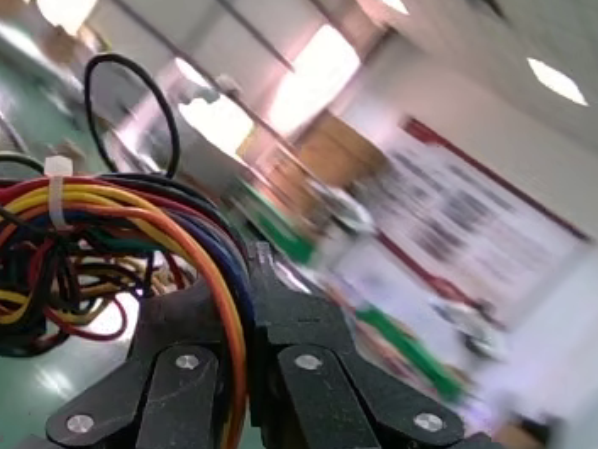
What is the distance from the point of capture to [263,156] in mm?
6268

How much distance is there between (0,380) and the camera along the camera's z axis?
2.400 meters

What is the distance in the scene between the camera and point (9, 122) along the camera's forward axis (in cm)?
468.0

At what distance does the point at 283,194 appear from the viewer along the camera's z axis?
20.541 ft
